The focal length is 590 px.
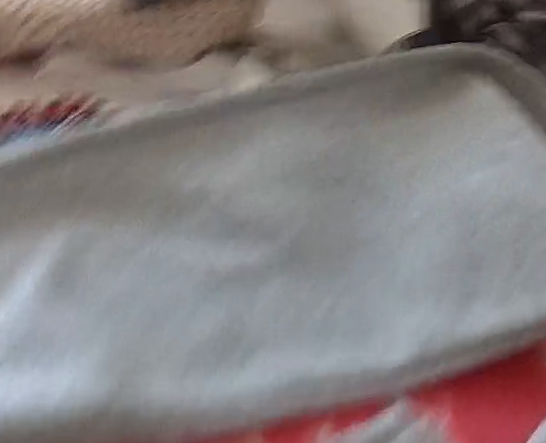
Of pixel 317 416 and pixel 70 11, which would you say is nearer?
pixel 317 416

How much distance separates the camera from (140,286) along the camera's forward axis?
26.1cm

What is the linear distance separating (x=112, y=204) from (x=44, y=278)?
0.181ft

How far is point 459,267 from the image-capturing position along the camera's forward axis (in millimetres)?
285

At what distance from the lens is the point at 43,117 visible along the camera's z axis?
0.373 m

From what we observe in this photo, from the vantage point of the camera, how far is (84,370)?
0.733 ft

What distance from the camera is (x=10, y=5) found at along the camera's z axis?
0.394 m

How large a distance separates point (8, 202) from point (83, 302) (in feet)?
0.261

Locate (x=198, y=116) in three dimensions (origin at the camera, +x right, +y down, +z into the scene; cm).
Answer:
(-4.2, -6.0, 33.5)

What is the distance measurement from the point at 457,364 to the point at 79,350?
0.163 m

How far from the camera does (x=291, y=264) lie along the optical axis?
0.281 meters

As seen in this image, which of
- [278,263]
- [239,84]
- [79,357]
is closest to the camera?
[79,357]

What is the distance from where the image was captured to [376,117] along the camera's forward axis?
354mm

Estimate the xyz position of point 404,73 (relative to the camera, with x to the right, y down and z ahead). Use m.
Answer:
(0.082, -0.097, 0.371)

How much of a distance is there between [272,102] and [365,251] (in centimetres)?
11.2

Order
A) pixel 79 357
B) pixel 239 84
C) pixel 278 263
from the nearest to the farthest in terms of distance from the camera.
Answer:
pixel 79 357
pixel 278 263
pixel 239 84

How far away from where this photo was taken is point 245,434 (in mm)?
218

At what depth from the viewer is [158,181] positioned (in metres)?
0.309

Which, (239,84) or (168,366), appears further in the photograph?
(239,84)

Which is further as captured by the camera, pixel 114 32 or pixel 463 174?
pixel 114 32

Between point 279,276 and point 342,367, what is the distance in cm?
5.4

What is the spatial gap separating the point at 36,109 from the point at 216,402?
0.257 m

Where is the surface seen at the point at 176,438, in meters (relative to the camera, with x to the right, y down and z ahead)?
(-0.037, 0.080, 0.212)
